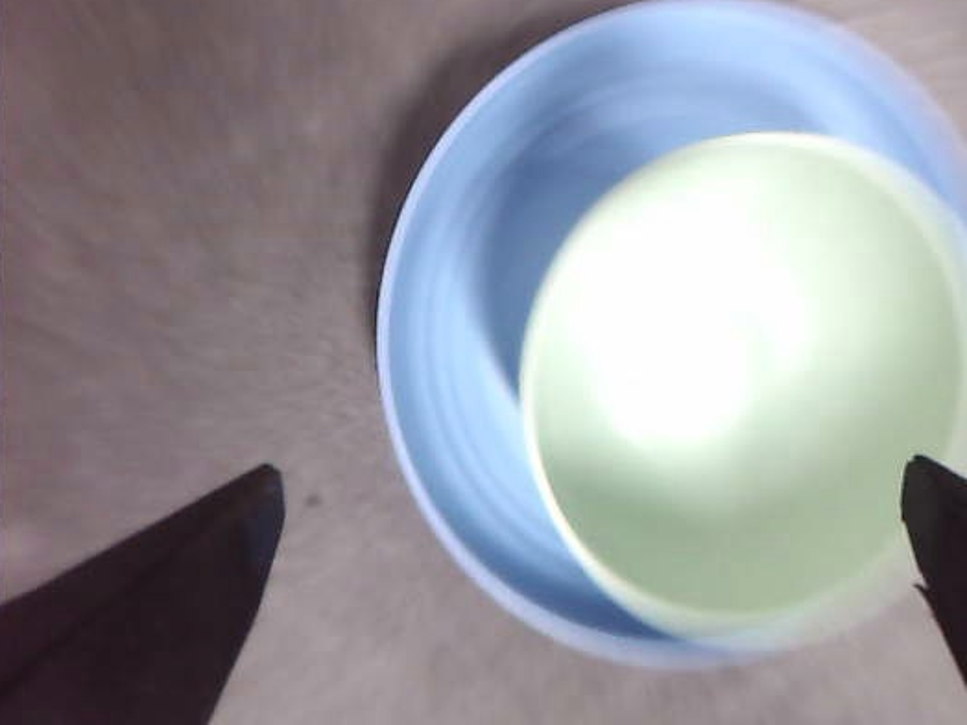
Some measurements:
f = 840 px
### Tell me the sideways offset of the blue plate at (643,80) relative to the end effector. Give it in cm.
Right 1.4 centimeters

### In the camera's picture, would you move the gripper up or down to point at the blue plate?
Up

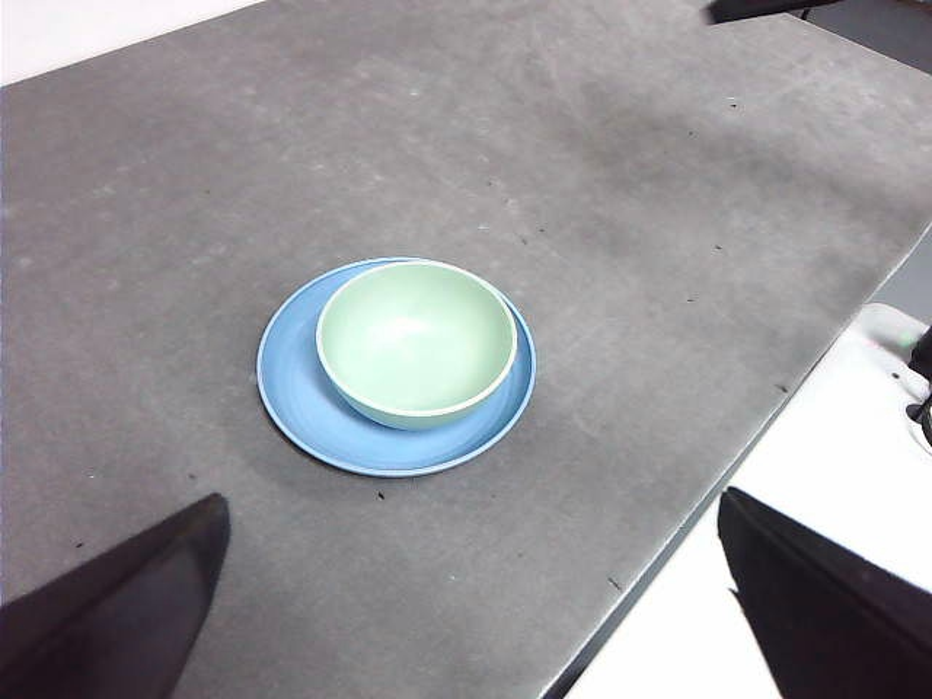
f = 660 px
### Tell me the sideways offset of the blue plate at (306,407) relative to the end effector. Give it in cm.
Left 12.2 centimeters

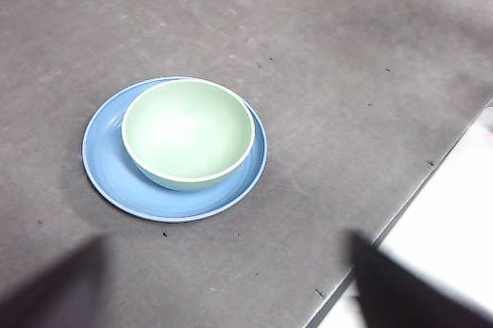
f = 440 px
### Tell me the sideways offset of the blue plate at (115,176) relative to the end effector. Give it in cm.
Left 12.2 centimeters

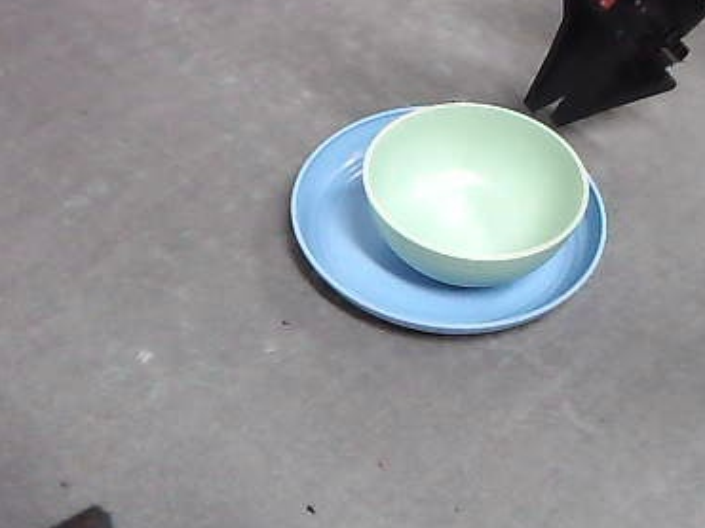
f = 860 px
### Tell me the sideways offset of the blue plate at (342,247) relative to the end effector. Give it in cm.
Left 5.9 centimeters

